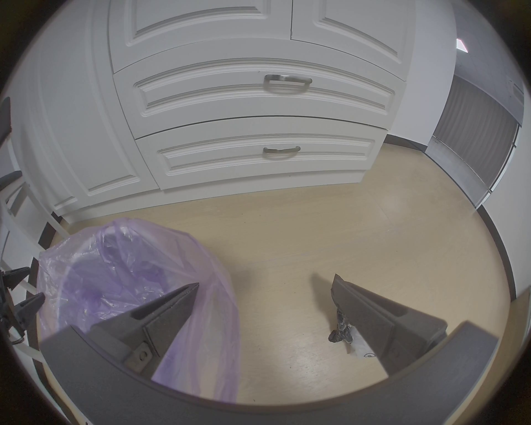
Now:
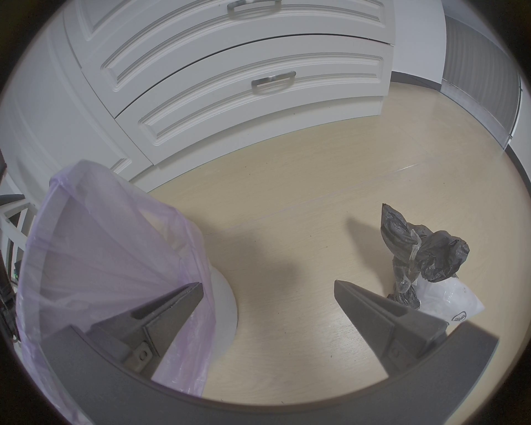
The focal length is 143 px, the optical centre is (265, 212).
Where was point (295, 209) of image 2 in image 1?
[276, 261]
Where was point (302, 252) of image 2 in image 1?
[277, 294]
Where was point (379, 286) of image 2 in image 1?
[327, 324]
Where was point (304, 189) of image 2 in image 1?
[285, 246]
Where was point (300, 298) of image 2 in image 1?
[272, 326]
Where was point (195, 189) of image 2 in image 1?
[195, 222]
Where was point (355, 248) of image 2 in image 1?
[314, 296]
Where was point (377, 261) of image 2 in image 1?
[328, 306]
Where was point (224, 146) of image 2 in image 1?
[226, 189]
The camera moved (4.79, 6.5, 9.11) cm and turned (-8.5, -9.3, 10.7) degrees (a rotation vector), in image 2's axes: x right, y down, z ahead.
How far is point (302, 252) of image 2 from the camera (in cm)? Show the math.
Same point in image 1: (277, 294)
Lens distortion: too large to triangulate
Estimated depth: about 22.7 cm
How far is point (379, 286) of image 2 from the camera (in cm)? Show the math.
Same point in image 1: (327, 324)
Lens distortion: too large to triangulate
Estimated depth: about 16.8 cm
